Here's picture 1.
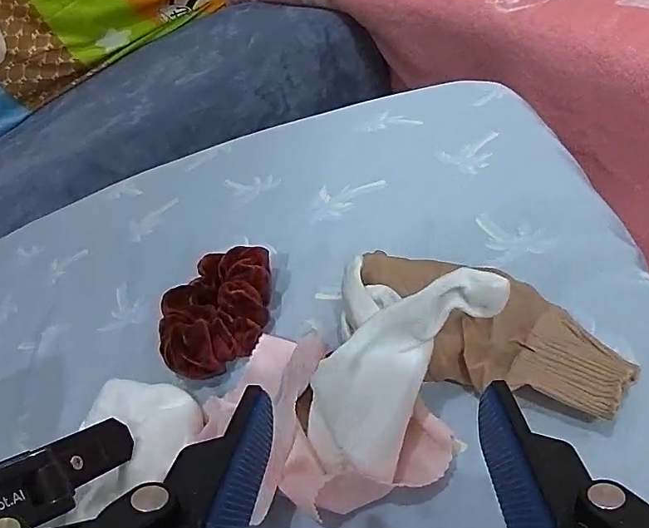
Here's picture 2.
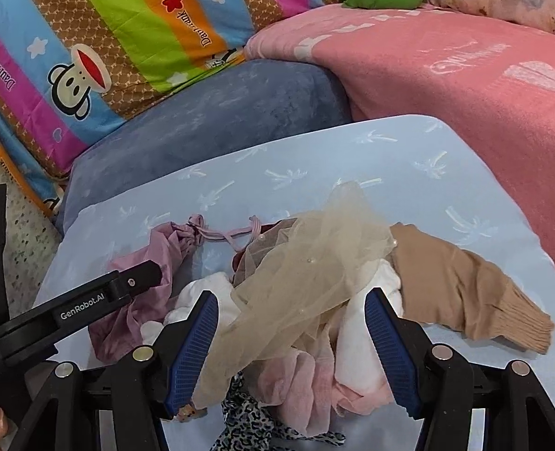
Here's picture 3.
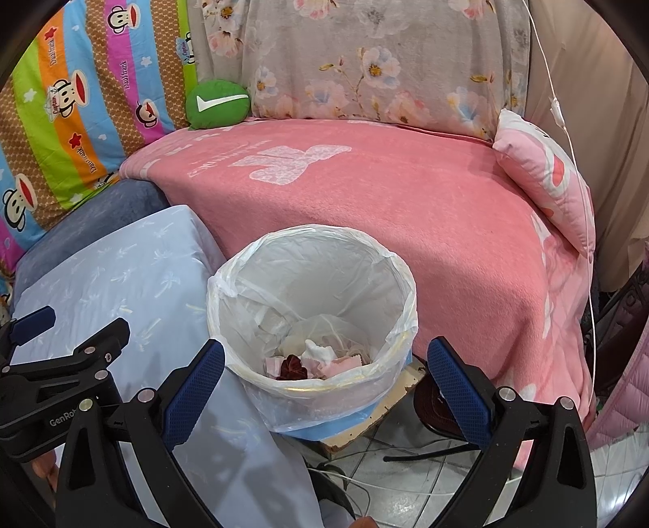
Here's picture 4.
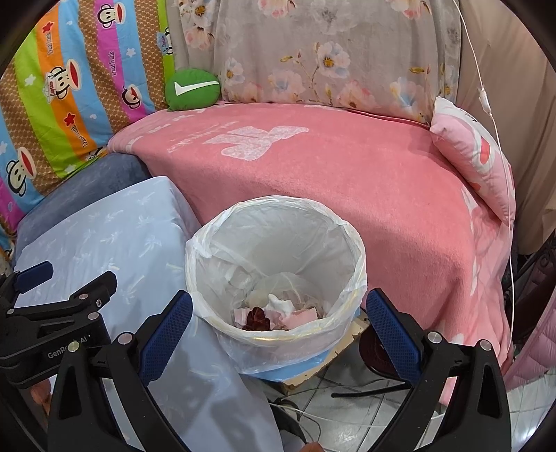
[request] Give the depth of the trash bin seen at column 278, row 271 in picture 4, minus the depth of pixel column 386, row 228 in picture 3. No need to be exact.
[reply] 123 mm.
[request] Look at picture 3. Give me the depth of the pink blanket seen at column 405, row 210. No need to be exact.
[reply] 365 mm.
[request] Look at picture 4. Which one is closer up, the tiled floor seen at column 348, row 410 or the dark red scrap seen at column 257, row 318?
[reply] The dark red scrap.
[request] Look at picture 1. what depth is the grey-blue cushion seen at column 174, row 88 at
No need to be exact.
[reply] 673 mm.
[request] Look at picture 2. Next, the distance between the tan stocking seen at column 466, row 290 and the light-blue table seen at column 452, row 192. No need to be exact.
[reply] 119 mm.
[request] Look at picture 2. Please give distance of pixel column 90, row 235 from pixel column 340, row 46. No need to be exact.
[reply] 610 mm.
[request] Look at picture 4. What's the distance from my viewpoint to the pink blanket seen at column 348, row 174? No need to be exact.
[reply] 389 mm.
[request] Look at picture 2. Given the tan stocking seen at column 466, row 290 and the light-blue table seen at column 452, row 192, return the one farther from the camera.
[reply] The light-blue table.
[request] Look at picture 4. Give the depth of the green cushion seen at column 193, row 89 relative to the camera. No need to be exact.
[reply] 986 mm.
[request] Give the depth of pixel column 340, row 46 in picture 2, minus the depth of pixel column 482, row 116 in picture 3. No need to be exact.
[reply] -87 mm.
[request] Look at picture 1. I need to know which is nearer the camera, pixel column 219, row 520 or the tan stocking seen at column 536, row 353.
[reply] Pixel column 219, row 520.
